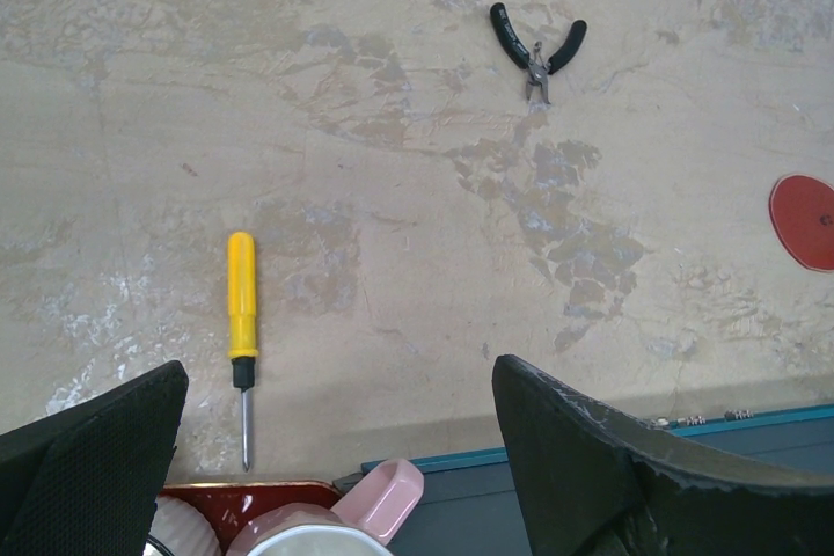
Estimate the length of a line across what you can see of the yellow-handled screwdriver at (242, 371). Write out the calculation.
Actual size ~ 14.7 cm
Endpoints: (241, 232), (244, 470)
Size in the image = sqrt((244 - 241)**2 + (470 - 232)**2) = 238 px
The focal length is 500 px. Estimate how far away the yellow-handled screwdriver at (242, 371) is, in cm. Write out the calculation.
Depth = focal length * actual size / size in the image = 500 * 14.7 / 238 = 30.9 cm
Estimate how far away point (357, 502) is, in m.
0.24
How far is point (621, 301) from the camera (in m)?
0.37
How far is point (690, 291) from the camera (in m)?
0.39
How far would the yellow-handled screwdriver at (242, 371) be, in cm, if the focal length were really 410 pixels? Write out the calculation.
Depth = focal length * actual size / size in the image = 410 * 14.7 / 238 = 25.3 cm
